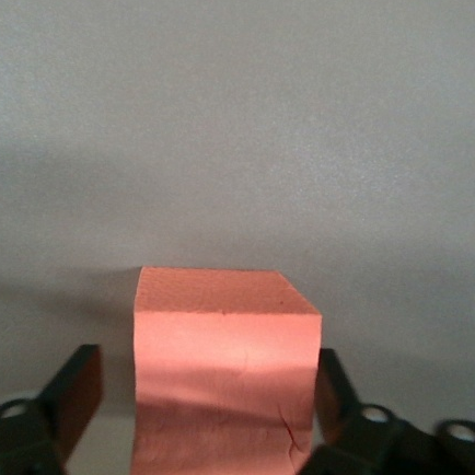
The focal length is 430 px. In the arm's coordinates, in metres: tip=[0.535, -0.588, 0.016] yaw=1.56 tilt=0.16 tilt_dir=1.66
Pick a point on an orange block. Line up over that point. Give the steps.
Orange block: pixel (227, 340)
Where the gripper would land: (207, 377)
Error right in the picture ≈ 0.003 m
Error up in the picture ≈ 0.029 m
Picture right, in the arm's axes = (cos(yaw), sin(yaw)) = (cos(1.56), sin(1.56)) = (0.011, 1.000)
Picture up, in the arm's axes = (-sin(yaw), cos(yaw)) = (-1.000, 0.011)
Move = error right × picture right + error up × picture up = 0.003 × (0.011, 1.000) + 0.029 × (-1.000, 0.011) = (-0.029, 0.003) m
Goal = tip + move = (0.535, -0.588) + (-0.029, 0.003) = (0.506, -0.585) m
Length of the move = √((-0.029)² + 0.003²) = 0.029 m
Already lined up (within 0.02 m)? 0.029 ≥ 0.02, so no
